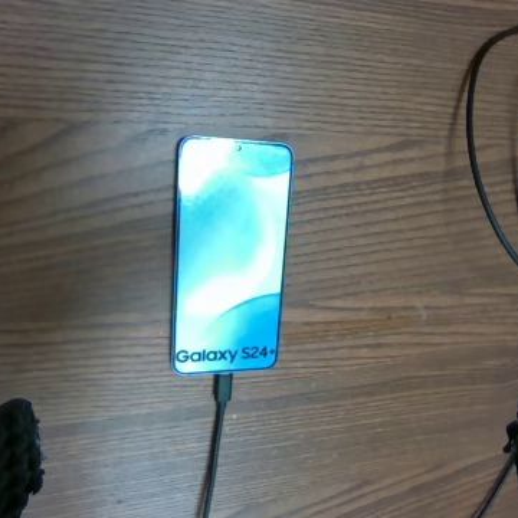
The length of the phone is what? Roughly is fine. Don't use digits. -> Sixteen centimetres
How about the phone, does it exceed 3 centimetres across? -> Yes
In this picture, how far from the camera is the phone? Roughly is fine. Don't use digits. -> Thirty centimetres
